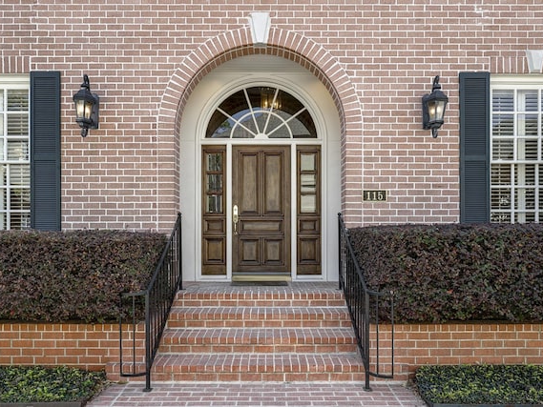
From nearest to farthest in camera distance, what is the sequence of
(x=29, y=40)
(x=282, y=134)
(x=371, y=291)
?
(x=371, y=291) < (x=29, y=40) < (x=282, y=134)

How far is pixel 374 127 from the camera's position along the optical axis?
521cm

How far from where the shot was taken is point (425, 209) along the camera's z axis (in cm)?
522

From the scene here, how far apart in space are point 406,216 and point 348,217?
27.8 inches

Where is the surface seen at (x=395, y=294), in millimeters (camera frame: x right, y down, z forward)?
(1196, 875, 4066)

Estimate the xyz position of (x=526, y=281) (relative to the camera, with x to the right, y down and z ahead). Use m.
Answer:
(2.42, 0.74, 4.03)

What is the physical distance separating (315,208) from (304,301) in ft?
5.61

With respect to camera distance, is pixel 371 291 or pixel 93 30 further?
pixel 93 30

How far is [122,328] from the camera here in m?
4.12

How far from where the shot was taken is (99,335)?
4124mm

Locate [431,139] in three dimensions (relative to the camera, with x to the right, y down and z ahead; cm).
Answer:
(198, -79, 522)

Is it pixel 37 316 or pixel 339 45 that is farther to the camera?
pixel 339 45

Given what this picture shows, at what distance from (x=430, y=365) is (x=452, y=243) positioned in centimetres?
121

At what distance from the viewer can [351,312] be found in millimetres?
4594

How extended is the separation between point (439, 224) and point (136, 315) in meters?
3.54

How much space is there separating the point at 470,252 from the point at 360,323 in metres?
1.27

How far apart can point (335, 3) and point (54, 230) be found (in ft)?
14.6

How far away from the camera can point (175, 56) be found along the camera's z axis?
16.9 ft

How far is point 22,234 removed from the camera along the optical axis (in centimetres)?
412

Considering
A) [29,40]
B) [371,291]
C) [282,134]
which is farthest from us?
[282,134]

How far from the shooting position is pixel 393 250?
4121 mm

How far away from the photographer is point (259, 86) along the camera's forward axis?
6.18 m

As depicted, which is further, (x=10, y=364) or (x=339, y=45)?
(x=339, y=45)
